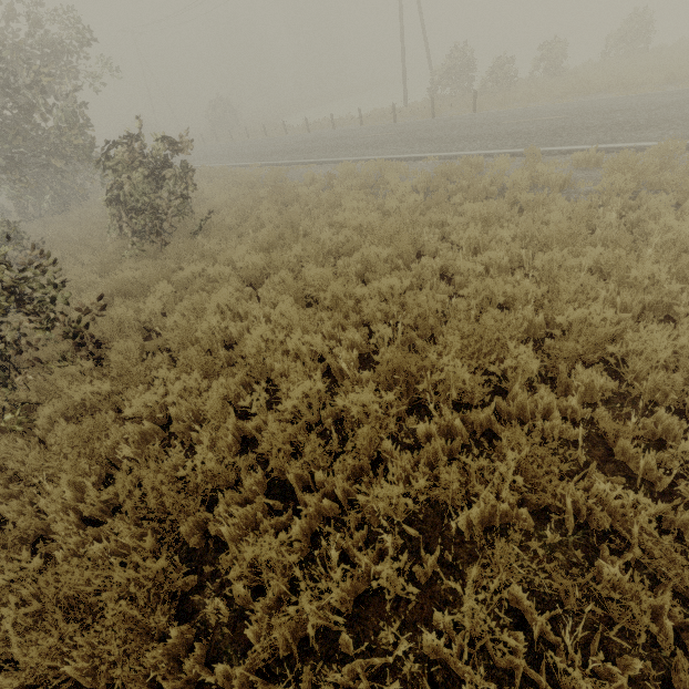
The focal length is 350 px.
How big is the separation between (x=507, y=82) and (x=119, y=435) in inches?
1030

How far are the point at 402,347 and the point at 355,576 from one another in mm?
3091

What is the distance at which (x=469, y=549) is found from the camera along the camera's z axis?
2.97m

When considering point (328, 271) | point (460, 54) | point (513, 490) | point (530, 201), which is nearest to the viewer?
point (513, 490)

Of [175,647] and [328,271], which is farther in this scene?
[328,271]

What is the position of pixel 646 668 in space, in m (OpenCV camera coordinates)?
(1.90, 2.04, 2.18)

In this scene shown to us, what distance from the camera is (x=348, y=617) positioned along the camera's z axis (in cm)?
278

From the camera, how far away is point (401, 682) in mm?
2420

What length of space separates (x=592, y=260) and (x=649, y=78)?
54.6 ft

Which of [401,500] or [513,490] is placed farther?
[513,490]

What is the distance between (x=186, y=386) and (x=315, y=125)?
93.2ft

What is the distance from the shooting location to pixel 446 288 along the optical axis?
19.5 feet

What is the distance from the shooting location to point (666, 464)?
3130 mm

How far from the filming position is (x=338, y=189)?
11002 millimetres

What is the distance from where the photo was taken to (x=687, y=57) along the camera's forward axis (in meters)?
16.6

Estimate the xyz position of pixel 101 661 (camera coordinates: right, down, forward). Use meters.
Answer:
(-1.93, 2.52, 2.80)

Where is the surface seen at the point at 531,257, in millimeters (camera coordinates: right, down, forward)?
(3102, -1442, 5876)

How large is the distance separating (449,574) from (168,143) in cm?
1161

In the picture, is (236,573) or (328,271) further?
(328,271)

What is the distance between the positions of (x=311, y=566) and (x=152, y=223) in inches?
402

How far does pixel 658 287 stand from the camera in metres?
4.51

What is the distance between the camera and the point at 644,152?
8911mm

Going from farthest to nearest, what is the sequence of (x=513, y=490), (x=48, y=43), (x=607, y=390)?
(x=48, y=43)
(x=607, y=390)
(x=513, y=490)
